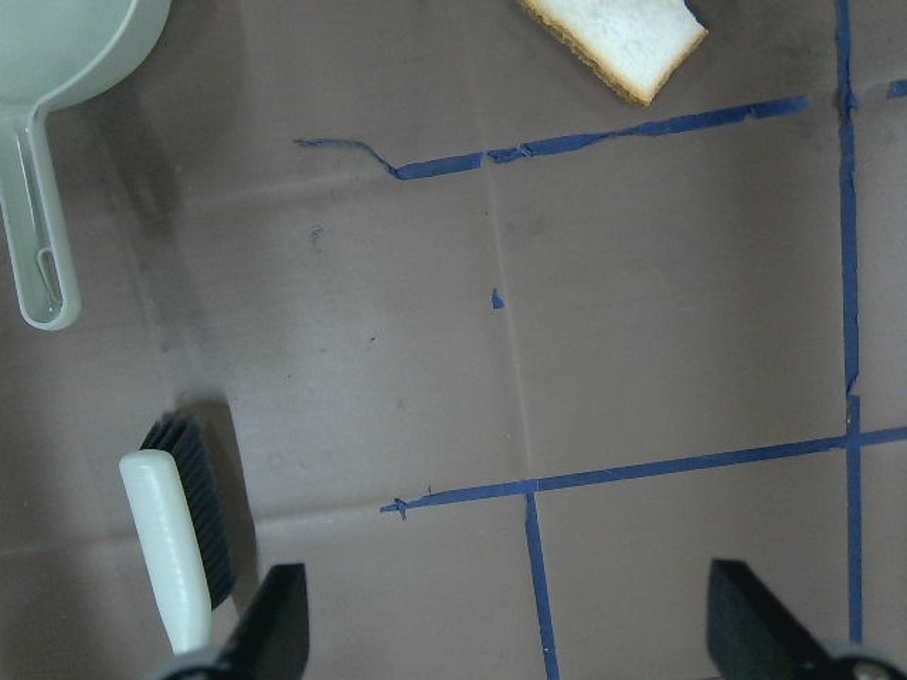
**How far is the dustpan handle at (30, 199) displaced sideways from the gripper fingers in millimeters?**
262 millimeters left, roughly.

**How far is the bread from the end of the gripper fingers in millimeters?**
356 millimeters away.

**L/R offset to the brush handle at (149, 473) from the tips in millimeters?**
Estimate: 215 millimeters left.

